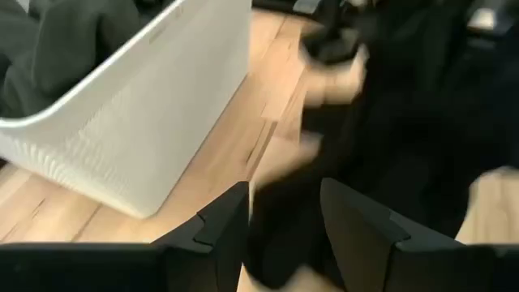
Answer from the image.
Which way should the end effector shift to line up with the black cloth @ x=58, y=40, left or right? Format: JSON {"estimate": "left"}
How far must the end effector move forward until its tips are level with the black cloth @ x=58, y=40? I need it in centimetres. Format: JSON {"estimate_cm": 14.0}
